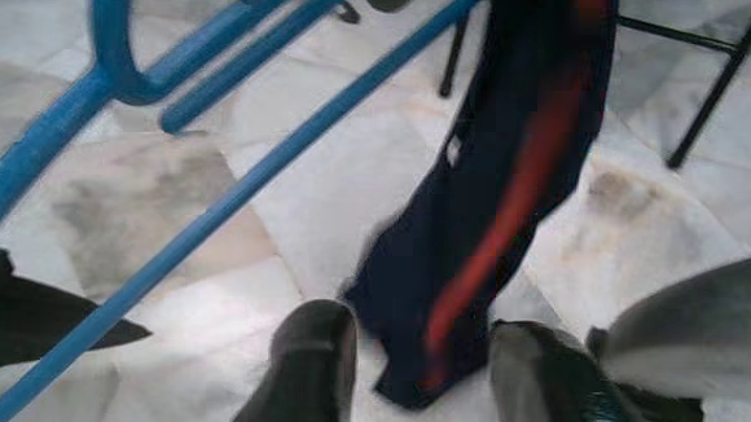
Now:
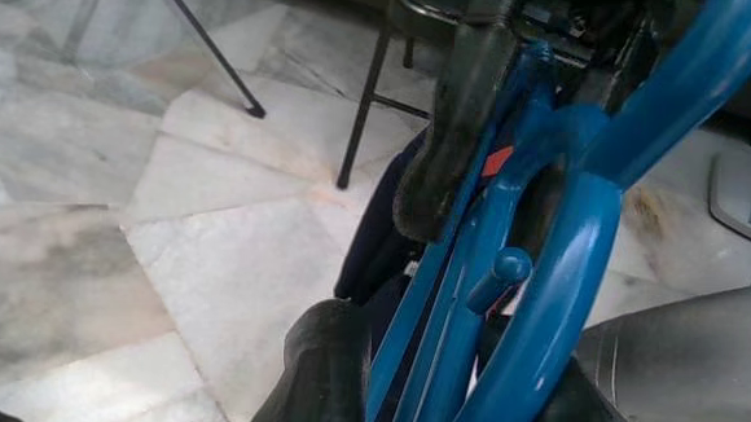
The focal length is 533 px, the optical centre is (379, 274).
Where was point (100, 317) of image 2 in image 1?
[207, 243]
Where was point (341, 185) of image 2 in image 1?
[443, 93]
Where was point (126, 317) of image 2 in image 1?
[231, 242]
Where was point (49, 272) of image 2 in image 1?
[161, 200]
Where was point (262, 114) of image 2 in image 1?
[356, 19]
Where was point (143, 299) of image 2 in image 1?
[245, 224]
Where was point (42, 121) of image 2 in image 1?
[142, 48]
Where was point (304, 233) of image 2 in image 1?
[404, 148]
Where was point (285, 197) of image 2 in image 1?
[383, 110]
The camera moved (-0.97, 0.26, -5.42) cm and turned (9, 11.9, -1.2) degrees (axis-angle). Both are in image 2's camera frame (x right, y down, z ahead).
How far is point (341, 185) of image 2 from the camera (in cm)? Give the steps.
In image 1: (443, 93)
Lens distortion: small
Corrected for the turn = (443, 93) rotated by (-9, -11.9, 1.2) degrees = (334, 183)
Disparity in x = 334 − 341 = -7 px, too small to triangulate
Depth by eye ≈ 110.3 cm
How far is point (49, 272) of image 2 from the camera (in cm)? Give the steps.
In image 1: (161, 200)
Lens distortion: small
Corrected for the turn = (161, 200) rotated by (-9, -11.9, 1.2) degrees = (22, 275)
Disparity in x = 22 − 49 = -27 px
Pixels from centre = 22 − 379 = -357 px
Depth = (focal length × move right − pixels from centre × move ahead) ÷ disparity = (533 × (-0.97) − (-357) × (-5.42)) ÷ (-27) = (-517.01 − 1934.94) ÷ (-27) = -2451.95 ÷ (-27) = 90.8 cm
